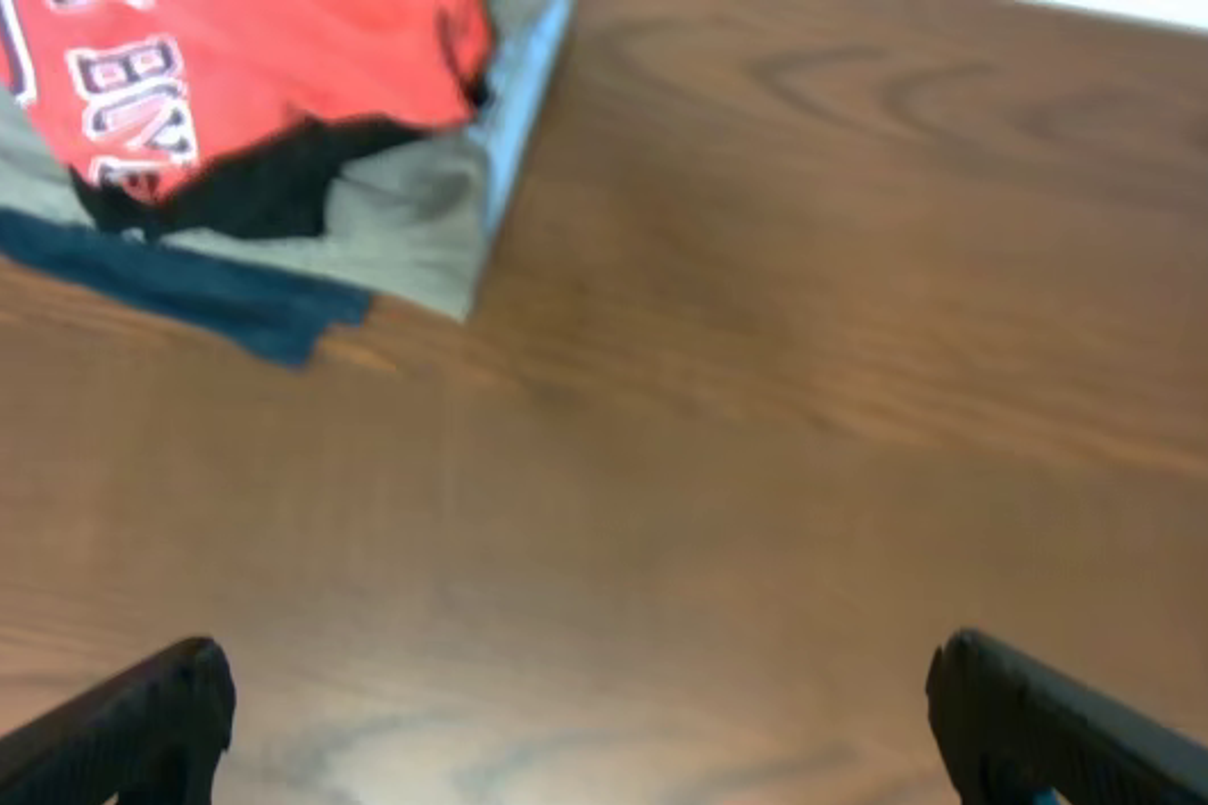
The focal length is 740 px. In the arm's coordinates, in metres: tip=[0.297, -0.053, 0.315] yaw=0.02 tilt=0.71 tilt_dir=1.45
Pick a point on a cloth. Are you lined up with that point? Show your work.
Cloth: at (155, 83)
Going straight down, the gripper lands at: (510, 615)
Offset right in the picture ≈ -0.174 m
Offset up in the picture ≈ 0.240 m
Picture right, in the arm's axes = (cos(yaw), sin(yaw)) = (cos(0.02), sin(0.02)) = (1.000, 0.020)
Picture up, in the arm's axes = (-sin(yaw), cos(yaw)) = (-0.020, 1.000)
Move = offset right × picture right + offset up × picture up = -0.174 × (1.000, 0.020) + 0.240 × (-0.020, 1.000) = (-0.179, 0.237) m
Goal = tip + move = (0.297, -0.053) + (-0.179, 0.237) = (0.118, 0.184) m
Distance to move = √((-0.179)² + 0.237²) = 0.297 m
Lined up (within 0.02 m)? 0.297 ≥ 0.02, so no
